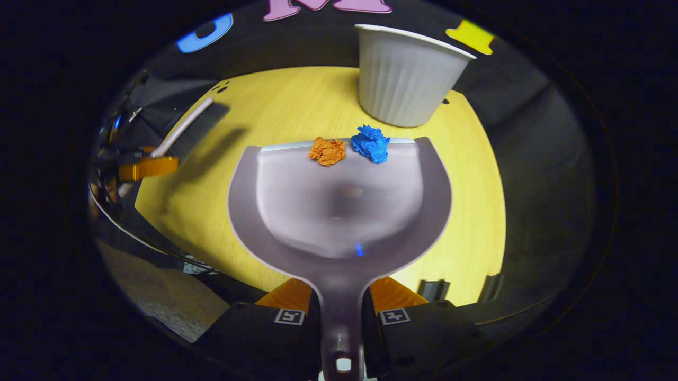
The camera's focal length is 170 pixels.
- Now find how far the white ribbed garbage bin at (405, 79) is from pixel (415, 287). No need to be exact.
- 32cm or so.
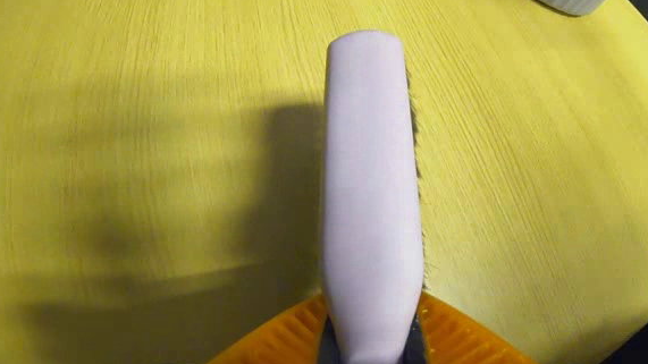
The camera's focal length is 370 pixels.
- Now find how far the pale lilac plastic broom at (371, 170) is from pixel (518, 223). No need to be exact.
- 16cm or so.
